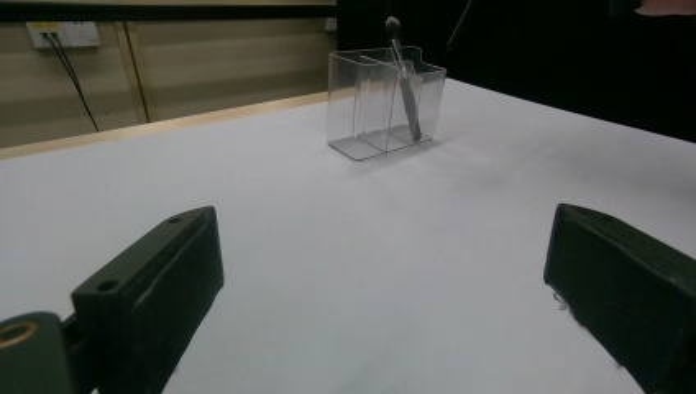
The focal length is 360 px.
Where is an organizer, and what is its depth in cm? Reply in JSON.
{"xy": [386, 102], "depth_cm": 36.2}
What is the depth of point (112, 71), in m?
1.25
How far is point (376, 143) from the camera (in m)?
0.38
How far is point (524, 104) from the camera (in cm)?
60.2
